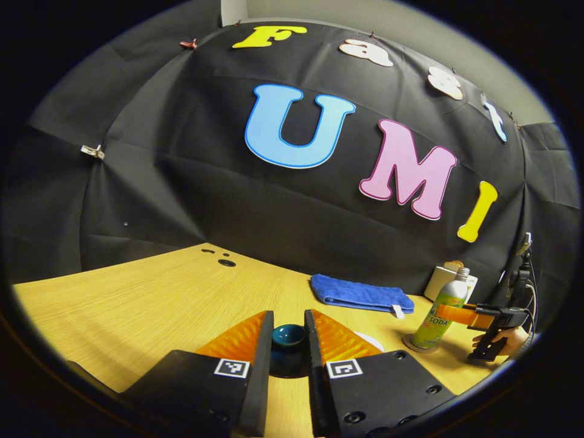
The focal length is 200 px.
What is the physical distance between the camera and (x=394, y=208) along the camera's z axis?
58.3 centimetres

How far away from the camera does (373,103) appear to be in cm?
54.8

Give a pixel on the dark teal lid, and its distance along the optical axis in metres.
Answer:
(290, 335), 0.110 metres

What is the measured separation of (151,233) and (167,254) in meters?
0.210

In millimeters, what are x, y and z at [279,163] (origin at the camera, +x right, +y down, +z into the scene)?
(-38, -194, 574)

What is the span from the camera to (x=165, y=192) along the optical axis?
55.8 cm

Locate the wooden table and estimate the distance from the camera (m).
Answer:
[156, 304], 0.208 m

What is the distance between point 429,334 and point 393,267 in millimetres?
423

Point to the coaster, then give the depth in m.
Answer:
(409,345), 0.238 m

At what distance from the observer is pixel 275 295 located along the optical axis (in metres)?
0.410

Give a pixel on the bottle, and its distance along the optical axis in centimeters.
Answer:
(432, 331), 21.5 centimeters

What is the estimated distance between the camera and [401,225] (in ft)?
1.940

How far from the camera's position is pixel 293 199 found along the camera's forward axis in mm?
598

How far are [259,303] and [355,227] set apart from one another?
0.404 m

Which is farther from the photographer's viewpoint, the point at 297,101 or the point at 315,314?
the point at 297,101

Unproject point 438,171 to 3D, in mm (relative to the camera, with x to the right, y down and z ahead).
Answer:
(542, -200, 545)

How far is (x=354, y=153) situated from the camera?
570mm

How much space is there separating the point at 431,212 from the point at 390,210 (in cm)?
17.4

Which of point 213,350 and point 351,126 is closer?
point 213,350

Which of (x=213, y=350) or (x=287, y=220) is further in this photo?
(x=287, y=220)

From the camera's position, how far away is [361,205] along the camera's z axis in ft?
1.933
